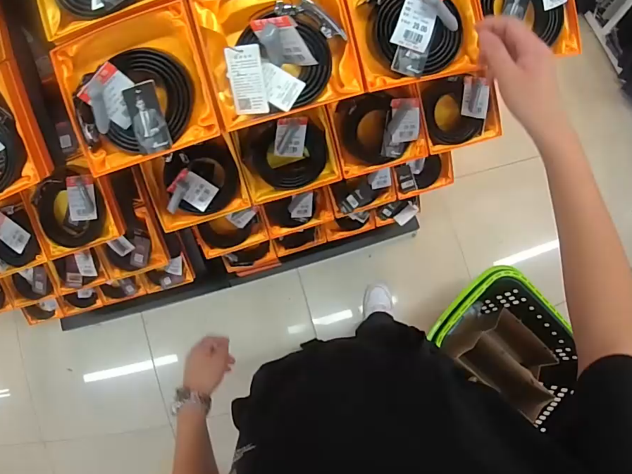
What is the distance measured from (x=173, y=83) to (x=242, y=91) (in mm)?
73

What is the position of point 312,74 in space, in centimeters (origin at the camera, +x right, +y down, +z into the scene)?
(-0.3, -16.9, 43.1)

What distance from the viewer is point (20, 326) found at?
57.98 inches

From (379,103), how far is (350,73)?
24.4 centimetres

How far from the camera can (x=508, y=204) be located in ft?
5.427

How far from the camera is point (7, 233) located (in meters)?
0.624

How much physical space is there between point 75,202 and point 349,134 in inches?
18.23

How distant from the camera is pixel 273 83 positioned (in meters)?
0.423

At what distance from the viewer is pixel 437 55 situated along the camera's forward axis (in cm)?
43.9

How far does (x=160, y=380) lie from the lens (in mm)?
1480

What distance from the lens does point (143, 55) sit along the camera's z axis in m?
0.394

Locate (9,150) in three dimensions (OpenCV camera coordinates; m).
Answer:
(-0.356, -0.098, 0.405)

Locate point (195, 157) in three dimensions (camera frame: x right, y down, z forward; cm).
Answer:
(-19.5, -12.8, 67.8)

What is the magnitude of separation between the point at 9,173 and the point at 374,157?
0.543m

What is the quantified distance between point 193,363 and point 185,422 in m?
0.106

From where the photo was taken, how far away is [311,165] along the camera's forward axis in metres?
0.708

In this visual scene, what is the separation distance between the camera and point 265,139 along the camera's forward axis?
0.682 metres
